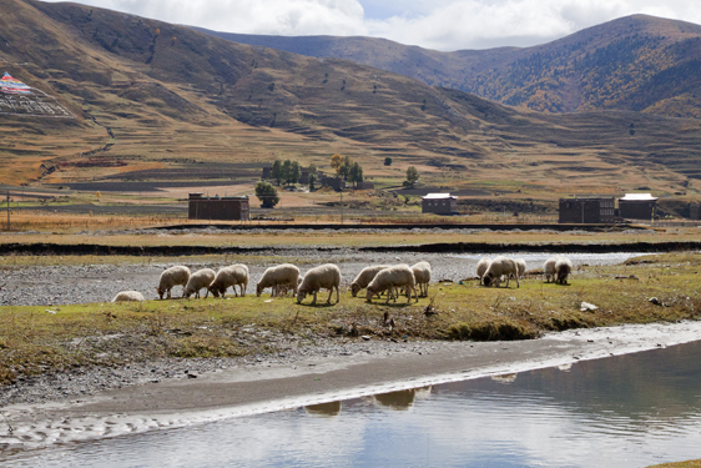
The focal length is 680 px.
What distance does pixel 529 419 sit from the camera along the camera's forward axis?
50.6 ft

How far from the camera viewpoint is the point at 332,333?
22.1 m

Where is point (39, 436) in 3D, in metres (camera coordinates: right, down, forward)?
(-6.11, 3.97, 13.30)

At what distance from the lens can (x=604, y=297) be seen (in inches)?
1178

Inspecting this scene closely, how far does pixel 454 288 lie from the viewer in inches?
1216

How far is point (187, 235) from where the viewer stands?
7291 cm

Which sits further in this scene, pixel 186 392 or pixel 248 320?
pixel 248 320

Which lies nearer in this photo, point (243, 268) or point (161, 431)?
point (161, 431)

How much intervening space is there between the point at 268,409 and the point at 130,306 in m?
9.69

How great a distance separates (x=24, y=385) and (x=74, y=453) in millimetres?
4240

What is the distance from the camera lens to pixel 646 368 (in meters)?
20.4

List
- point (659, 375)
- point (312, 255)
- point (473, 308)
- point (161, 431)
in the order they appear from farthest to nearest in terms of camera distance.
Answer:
point (312, 255), point (473, 308), point (659, 375), point (161, 431)

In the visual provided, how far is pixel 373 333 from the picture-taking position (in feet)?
74.1

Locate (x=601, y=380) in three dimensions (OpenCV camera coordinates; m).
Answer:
(6.99, 4.06, 19.01)

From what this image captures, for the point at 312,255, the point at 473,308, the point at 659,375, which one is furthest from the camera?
the point at 312,255

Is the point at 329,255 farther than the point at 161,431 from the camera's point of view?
Yes

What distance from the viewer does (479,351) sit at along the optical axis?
21818mm

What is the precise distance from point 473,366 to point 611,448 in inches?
265

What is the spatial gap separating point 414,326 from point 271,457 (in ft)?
35.9

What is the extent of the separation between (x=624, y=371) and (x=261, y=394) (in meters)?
10.8

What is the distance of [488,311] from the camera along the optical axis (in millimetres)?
25269

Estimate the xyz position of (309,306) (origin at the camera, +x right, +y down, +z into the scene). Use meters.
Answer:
(-1.44, 2.58, 24.26)

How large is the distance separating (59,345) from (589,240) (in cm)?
6950
